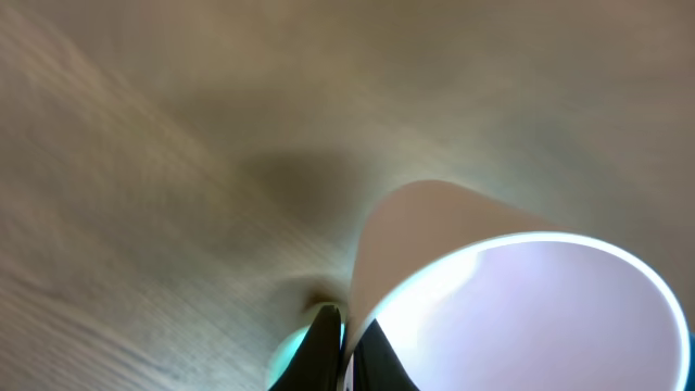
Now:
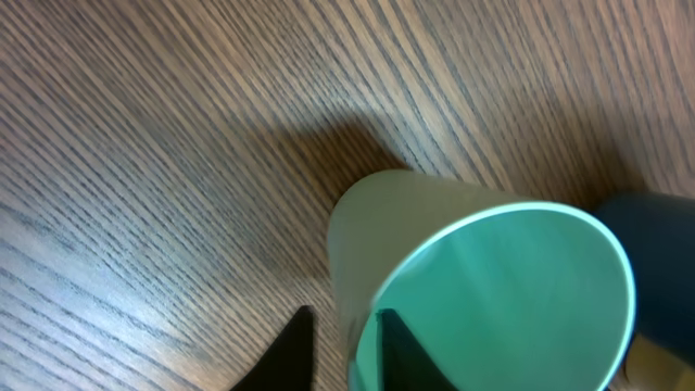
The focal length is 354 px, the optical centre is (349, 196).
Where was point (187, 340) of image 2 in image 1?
out of view
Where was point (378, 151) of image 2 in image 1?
[315, 296]
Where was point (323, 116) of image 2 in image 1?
[282, 287]
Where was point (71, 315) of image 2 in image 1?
out of view
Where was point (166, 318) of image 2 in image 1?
out of view
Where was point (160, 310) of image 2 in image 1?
out of view
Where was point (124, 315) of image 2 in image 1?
out of view
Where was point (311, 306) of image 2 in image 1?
on the gripper
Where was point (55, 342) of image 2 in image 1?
out of view
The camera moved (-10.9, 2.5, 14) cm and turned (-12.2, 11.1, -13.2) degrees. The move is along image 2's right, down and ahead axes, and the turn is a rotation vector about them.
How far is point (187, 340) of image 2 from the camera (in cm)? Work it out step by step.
In image 1: out of view, so can't triangulate
Depth by eye ≈ 15.4 cm
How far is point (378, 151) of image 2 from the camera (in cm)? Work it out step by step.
In image 1: (315, 296)
Lens distortion: small
Corrected for the turn = (315, 296) rotated by (12.2, -11.1, 13.2) degrees = (232, 203)
Parallax in x = 232 − 378 = -146 px
Pixels from centre = 232 − 349 = -117 px
Depth = (focal length × move right − pixels from centre × move ahead) / parallax = (354 × (-10.9) − (-117) × 14) / (-146) = (-3858.6 − (-1638)) / (-146) = -2220.6 / (-146) = 15.2 cm
